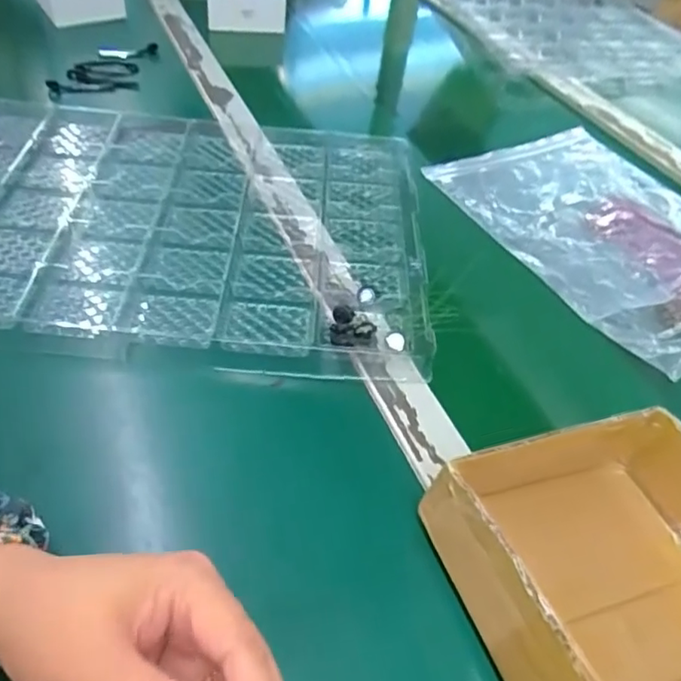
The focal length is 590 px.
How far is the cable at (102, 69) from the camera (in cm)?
70.2
